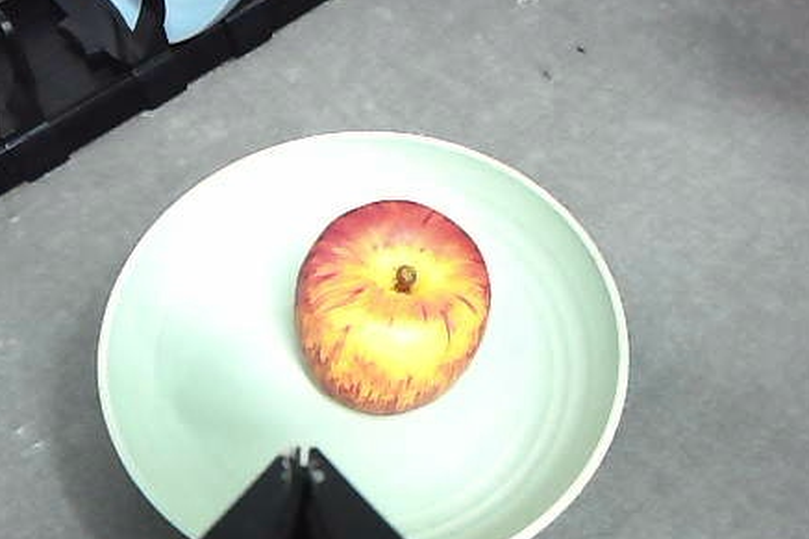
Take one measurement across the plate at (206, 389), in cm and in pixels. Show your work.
Actual span ≈ 20.0 cm
Edge pixels: (107, 310), (626, 381)
Span in the image = √((626 − 107)² + (381 − 310)²) = 524 px
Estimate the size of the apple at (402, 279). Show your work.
Actual span ≈ 8.2 cm
Edge pixels: (342, 400), (437, 211)
Span in the image = √((437 − 342)² + (400 − 211)²) = 212 px
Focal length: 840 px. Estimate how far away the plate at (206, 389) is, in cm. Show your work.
Depth = focal length × actual span ÷ span in the image = 840 × 20.0 ÷ 524 = 32.1 cm
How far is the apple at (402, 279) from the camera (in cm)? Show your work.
Depth = focal length × actual span ÷ span in the image = 840 × 8.2 ÷ 212 = 32.5 cm
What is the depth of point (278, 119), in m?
0.422
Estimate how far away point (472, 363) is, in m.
0.329
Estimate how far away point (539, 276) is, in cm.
33.9
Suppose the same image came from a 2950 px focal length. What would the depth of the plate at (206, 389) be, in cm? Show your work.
Depth = focal length × actual span ÷ span in the image = 2950 × 20.0 ÷ 524 = 112.6 cm
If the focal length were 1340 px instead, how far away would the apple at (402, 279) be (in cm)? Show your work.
Depth = focal length × actual span ÷ span in the image = 1340 × 8.2 ÷ 212 = 51.8 cm
